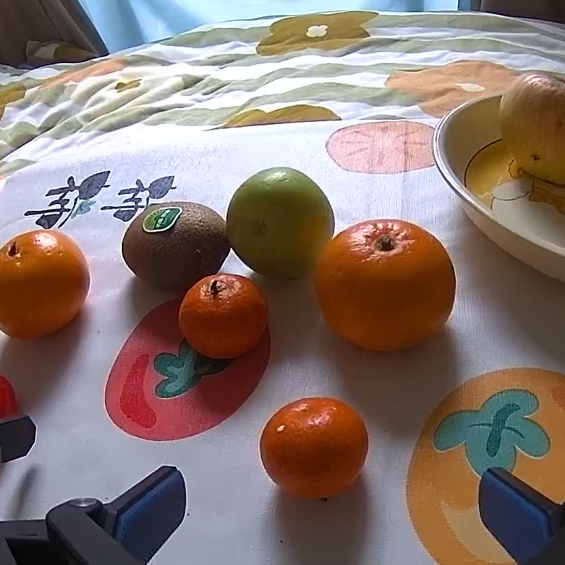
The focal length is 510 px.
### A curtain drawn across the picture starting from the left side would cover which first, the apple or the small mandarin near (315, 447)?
the small mandarin

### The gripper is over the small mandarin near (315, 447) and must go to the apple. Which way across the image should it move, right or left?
right

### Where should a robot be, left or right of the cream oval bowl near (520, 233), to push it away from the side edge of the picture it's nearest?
right

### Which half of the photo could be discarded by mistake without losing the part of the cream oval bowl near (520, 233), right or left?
left

